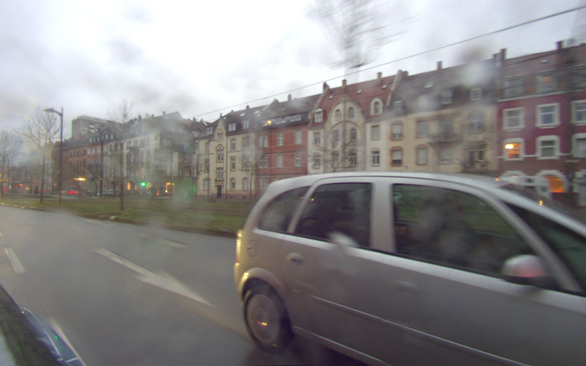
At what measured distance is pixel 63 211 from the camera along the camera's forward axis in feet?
53.9

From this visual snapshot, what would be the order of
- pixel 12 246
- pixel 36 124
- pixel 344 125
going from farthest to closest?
pixel 344 125, pixel 36 124, pixel 12 246

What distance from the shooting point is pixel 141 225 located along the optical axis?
11.1 meters

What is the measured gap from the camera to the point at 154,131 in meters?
73.4

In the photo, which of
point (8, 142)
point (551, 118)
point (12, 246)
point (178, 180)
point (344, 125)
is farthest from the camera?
point (178, 180)

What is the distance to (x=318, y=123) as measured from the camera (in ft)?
149

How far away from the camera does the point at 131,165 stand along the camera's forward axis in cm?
7831

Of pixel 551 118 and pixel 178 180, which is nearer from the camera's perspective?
pixel 551 118

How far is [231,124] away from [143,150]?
32189mm

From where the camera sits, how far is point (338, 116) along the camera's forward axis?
145 feet

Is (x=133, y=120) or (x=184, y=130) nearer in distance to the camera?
(x=133, y=120)

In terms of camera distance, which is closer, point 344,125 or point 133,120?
point 133,120

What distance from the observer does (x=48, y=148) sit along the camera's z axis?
23807mm

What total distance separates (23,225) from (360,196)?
13714 millimetres

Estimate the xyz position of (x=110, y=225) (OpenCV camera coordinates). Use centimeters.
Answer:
(-633, 151, 1085)

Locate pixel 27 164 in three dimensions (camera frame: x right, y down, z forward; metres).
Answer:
(-53.57, -3.47, 62.62)

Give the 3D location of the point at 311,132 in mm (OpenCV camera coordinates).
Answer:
(3474, -7356, 46678)

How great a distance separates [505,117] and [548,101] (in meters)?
3.61

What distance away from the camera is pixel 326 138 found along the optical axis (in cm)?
4491

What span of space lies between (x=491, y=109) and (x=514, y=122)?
2.52 m

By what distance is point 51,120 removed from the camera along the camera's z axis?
24483 mm

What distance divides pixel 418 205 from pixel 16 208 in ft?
84.8

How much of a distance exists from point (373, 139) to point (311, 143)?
32.2 feet
